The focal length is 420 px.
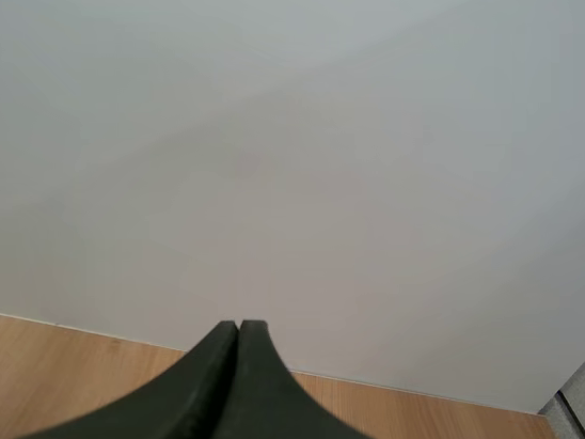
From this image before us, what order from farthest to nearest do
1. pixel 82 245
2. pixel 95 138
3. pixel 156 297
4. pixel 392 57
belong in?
pixel 156 297, pixel 82 245, pixel 95 138, pixel 392 57

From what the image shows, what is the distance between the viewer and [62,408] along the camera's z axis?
39.5 centimetres

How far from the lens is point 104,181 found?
37.3cm

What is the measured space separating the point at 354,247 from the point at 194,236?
0.16 meters

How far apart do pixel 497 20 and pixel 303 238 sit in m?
0.23

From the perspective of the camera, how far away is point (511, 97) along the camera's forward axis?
0.32 metres

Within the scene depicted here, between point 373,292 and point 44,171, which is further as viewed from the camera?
point 373,292

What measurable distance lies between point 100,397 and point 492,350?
1.414 ft

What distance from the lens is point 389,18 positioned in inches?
11.70

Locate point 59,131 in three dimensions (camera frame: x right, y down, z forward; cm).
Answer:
(-19.9, -7.5, 34.9)

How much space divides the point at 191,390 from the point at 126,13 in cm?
30.8

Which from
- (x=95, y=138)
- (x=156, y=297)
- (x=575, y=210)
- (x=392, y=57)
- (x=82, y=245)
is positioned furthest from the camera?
(x=156, y=297)

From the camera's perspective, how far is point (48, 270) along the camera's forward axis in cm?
43.2

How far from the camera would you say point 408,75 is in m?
0.32

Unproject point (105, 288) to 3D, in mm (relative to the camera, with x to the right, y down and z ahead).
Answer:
(-202, 75, 442)

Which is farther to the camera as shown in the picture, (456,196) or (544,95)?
(456,196)

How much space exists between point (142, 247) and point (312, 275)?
0.17 m

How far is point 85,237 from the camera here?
16.05 inches

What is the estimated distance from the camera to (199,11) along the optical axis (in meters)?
0.30

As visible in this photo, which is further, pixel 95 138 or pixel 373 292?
pixel 373 292

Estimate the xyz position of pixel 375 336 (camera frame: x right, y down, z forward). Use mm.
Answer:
(93, 133, 466)

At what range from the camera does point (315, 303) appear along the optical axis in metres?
0.44

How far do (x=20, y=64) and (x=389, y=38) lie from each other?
0.28 metres
